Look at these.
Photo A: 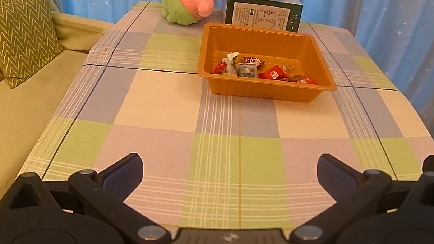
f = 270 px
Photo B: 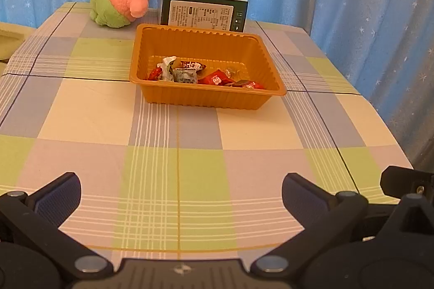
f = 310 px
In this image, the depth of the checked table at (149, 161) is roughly 44.7 cm.
